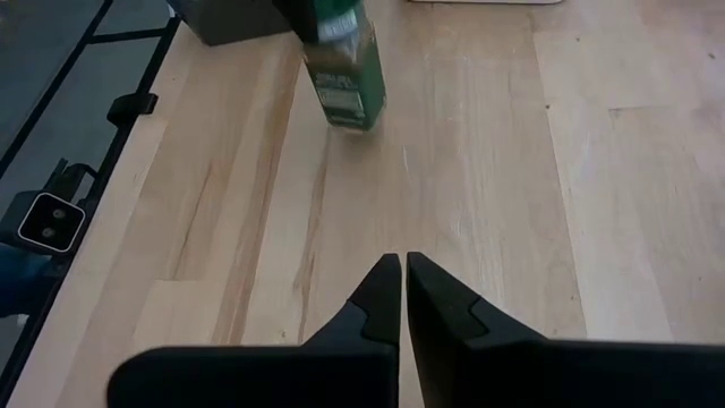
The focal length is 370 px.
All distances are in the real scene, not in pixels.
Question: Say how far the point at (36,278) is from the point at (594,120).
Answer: Roughly 19.8 in in a straight line.

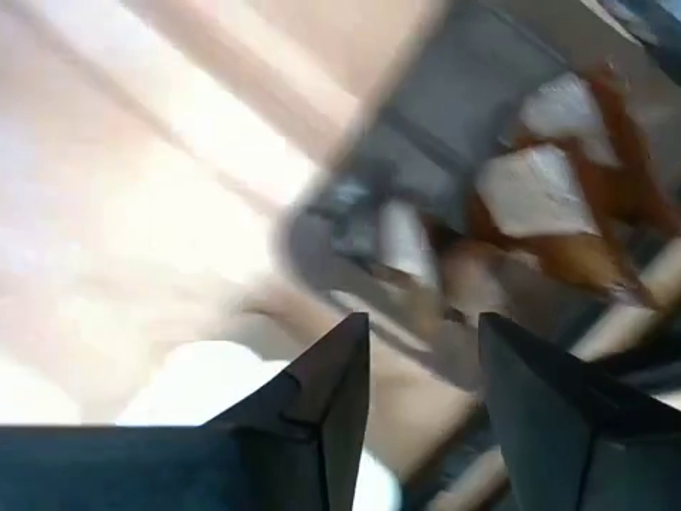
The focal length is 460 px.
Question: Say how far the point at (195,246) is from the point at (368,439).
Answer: Roughly 6.9 in in a straight line.

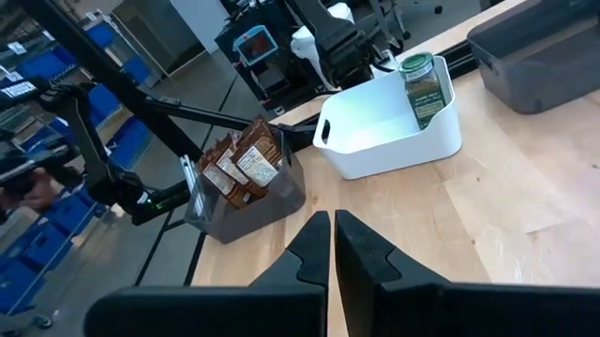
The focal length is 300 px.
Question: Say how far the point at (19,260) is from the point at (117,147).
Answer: Roughly 59.5 in in a straight line.

